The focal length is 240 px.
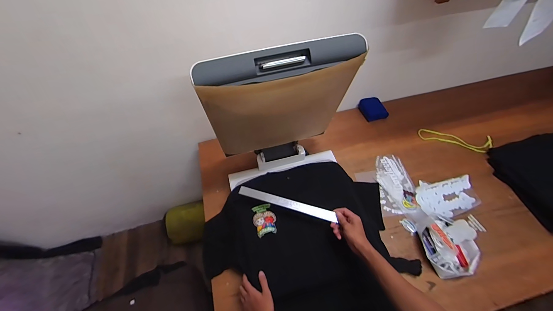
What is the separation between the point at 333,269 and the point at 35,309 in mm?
1709

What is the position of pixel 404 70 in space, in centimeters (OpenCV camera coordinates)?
(74.3, -49.4, 141.4)

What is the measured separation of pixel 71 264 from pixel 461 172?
7.475 feet

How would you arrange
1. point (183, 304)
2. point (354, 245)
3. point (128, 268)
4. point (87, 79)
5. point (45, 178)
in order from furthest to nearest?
point (128, 268)
point (45, 178)
point (87, 79)
point (183, 304)
point (354, 245)

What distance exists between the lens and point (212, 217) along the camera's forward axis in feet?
2.950

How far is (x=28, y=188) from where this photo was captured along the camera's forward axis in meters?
1.368

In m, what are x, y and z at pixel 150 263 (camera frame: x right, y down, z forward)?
(-0.808, 0.699, 1.564)

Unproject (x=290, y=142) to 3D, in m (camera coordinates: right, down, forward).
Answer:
(0.059, -0.054, 0.999)

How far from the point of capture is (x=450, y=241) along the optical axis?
2.757 feet

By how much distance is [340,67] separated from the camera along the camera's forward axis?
22.74 inches

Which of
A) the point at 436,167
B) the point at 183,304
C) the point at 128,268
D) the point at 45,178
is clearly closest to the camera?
the point at 183,304

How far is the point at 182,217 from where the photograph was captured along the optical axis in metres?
1.545

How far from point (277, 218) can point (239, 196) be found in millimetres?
145

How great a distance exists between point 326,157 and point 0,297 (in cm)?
180.7

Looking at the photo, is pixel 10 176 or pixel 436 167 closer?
pixel 436 167

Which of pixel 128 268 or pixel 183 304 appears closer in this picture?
pixel 183 304

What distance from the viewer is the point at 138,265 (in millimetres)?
1580

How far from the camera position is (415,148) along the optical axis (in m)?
1.107

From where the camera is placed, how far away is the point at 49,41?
1086mm

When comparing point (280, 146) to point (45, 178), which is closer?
point (280, 146)

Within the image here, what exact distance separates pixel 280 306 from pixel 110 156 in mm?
1340

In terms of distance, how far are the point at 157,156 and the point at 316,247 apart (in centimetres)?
118.8

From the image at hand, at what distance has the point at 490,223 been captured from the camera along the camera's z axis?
909 millimetres
